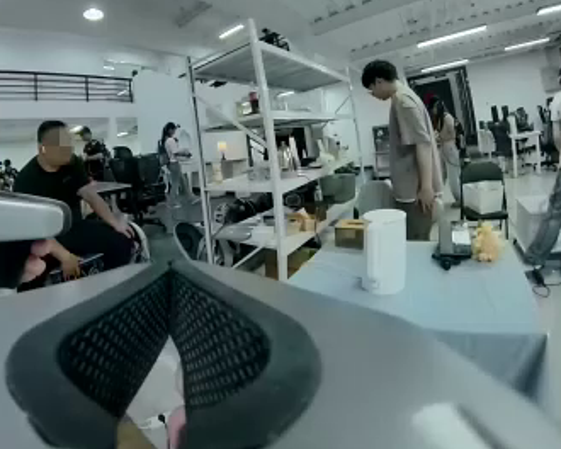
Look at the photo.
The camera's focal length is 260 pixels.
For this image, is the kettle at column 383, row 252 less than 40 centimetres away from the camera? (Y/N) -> N.
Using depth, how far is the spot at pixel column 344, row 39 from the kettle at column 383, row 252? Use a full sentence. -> The estimated distance from the kettle at column 383, row 252 to the spot at pixel column 344, row 39 is 4719 millimetres.
